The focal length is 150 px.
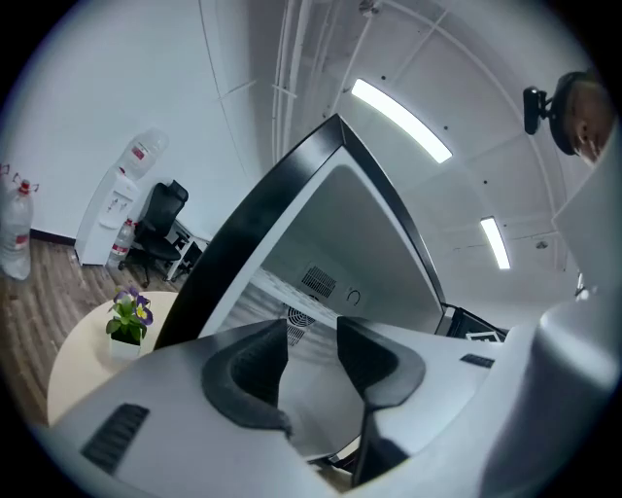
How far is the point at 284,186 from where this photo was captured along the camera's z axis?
84 mm

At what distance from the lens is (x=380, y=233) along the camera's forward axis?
0.519 ft

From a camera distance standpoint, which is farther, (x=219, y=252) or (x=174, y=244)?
(x=174, y=244)

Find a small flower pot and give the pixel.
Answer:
(129, 321)

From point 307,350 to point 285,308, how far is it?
0.149 meters

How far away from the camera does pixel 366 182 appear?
112mm

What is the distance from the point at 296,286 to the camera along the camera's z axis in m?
0.308

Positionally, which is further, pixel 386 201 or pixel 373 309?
pixel 373 309

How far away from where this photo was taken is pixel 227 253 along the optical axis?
0.075 metres

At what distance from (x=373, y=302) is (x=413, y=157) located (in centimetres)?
251.0

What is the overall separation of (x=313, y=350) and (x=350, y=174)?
394 mm

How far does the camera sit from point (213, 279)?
7.2 centimetres

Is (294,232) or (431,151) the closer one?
(294,232)

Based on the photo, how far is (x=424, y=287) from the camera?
195 millimetres

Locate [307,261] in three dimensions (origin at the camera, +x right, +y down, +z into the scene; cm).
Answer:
(-0.8, 2.7, 30.6)

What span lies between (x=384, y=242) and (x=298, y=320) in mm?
247

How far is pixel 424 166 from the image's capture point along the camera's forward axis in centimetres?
177.3

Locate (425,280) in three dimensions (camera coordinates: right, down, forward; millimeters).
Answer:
(164, 46, 178)
